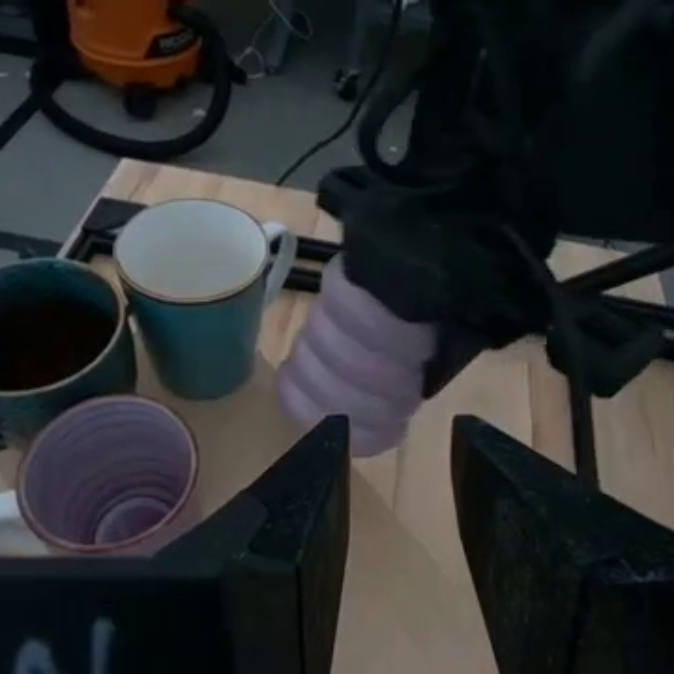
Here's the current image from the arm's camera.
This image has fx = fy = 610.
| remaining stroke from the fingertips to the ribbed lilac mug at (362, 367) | 19 cm. |
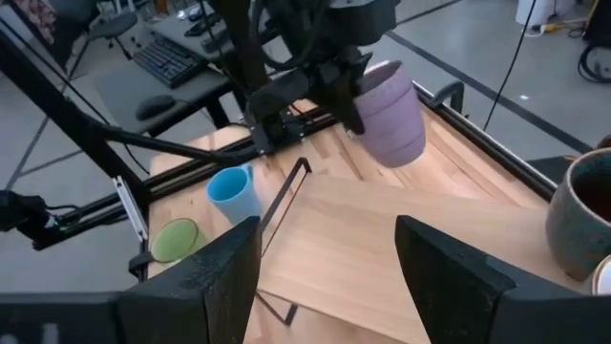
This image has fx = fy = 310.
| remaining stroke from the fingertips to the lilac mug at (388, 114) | 23 cm. |
